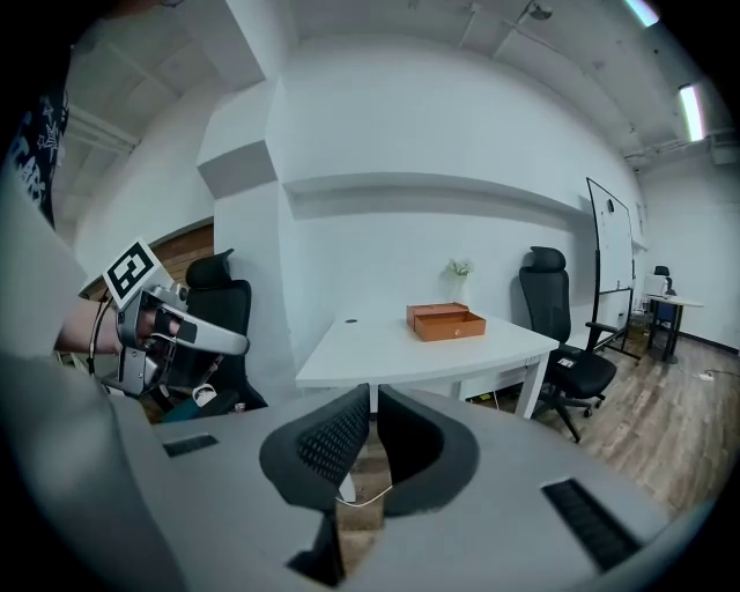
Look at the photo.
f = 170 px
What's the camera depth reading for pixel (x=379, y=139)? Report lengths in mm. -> 756
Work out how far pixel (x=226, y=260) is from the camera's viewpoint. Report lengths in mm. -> 670
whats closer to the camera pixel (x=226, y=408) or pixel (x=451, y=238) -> pixel (x=226, y=408)
